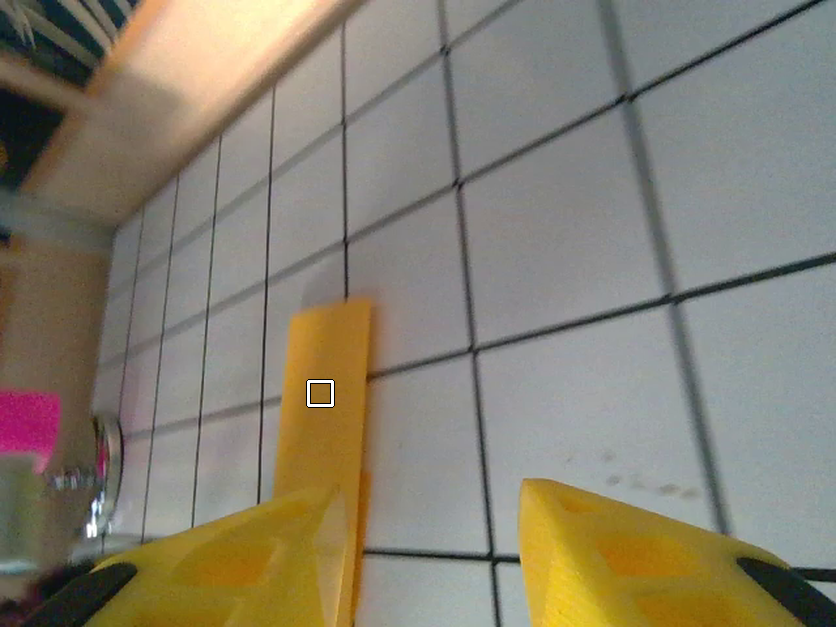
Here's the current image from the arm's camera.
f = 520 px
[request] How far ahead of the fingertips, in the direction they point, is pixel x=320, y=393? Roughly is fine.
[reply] Roughly 22 centimeters.
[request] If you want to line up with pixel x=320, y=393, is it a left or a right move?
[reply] Confirmed: left.
